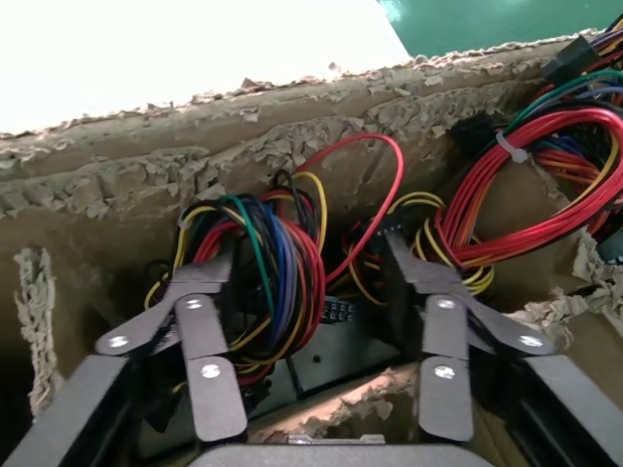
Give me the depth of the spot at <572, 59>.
Around 16.0 centimeters
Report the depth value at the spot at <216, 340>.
Around 9.8 centimeters
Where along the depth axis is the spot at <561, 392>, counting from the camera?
Around 8.6 centimeters
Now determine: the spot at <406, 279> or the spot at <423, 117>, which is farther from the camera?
The spot at <423, 117>
